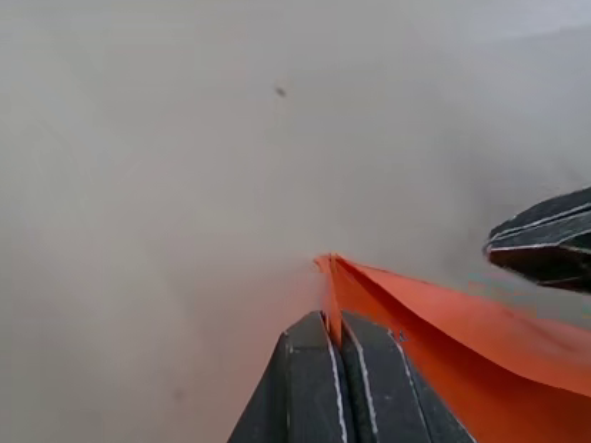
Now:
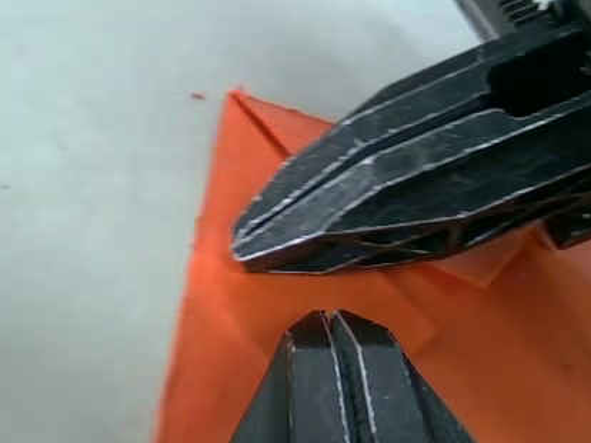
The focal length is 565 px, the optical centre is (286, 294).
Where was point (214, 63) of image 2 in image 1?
[427, 199]
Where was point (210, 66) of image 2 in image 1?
[424, 201]
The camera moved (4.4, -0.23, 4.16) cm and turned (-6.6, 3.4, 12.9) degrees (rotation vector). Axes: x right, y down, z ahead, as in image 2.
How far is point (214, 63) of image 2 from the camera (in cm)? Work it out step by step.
In image 1: (427, 199)
Lens distortion: small
With the camera's turn undone = (427, 199) rotated by (6.6, -3.4, -12.9) degrees = (363, 106)
Parallax in x = 363 - 214 = 149 px
Pixels from centre = 363 - 286 = 77 px
Depth = (focal length * move right - pixels from centre * move ahead) / parallax = (565 * 4.4 - 77 * 4.16) / 149 = (2486 - 320.32) / 149 = 2165.68 / 149 = 14.5 cm
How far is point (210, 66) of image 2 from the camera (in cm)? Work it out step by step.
In image 1: (424, 201)
Lens distortion: small
With the camera's turn undone = (424, 201) rotated by (6.6, -3.4, -12.9) degrees = (361, 109)
Parallax in x = 361 - 210 = 151 px
Pixels from centre = 361 - 286 = 75 px
Depth = (focal length * move right - pixels from centre * move ahead) / parallax = (565 * 4.4 - 75 * 4.16) / 151 = (2486 - 312) / 151 = 2174 / 151 = 14.4 cm
